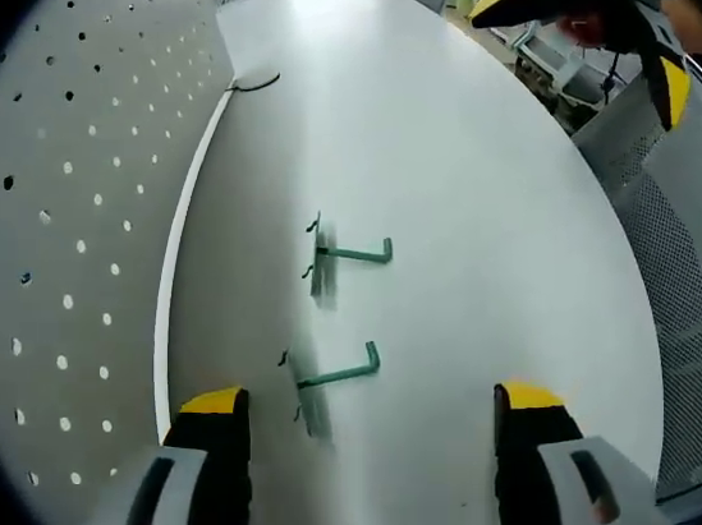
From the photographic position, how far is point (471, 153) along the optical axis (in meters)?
0.177

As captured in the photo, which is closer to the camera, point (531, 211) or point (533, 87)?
point (531, 211)

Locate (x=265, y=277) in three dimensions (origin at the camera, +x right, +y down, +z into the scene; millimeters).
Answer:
(-48, 8, 146)

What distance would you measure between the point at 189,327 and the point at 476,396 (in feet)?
0.528

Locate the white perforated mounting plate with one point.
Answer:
(72, 208)

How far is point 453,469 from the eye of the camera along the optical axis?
97 mm

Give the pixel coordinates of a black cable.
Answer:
[256, 86]

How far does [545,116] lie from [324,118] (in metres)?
0.233

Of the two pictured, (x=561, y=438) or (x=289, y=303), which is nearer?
(x=561, y=438)

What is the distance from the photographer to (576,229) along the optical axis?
0.477 feet

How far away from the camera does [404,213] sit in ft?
0.516

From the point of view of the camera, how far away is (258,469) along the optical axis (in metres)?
0.102

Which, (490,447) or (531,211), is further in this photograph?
(531,211)

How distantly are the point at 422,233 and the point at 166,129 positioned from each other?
0.189 metres

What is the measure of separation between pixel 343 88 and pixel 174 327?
245 millimetres

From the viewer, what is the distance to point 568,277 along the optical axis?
0.132 metres

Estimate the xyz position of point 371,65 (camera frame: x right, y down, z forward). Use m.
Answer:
(0.019, -0.221, 0.244)

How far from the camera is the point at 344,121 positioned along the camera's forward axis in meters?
0.198

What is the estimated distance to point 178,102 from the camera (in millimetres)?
149
